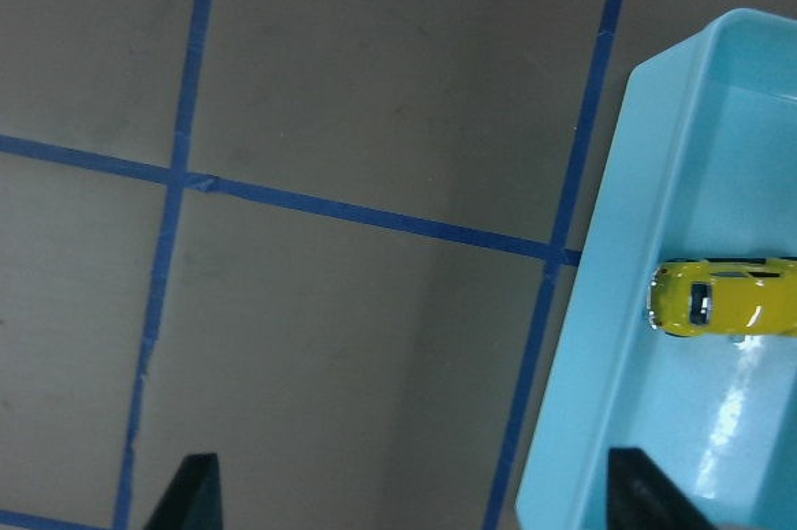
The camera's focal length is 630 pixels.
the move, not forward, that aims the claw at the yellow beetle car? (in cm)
Roughly 19.1 cm right and 0.4 cm up.
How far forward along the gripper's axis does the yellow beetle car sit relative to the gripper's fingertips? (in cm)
Looks like 20.7 cm.
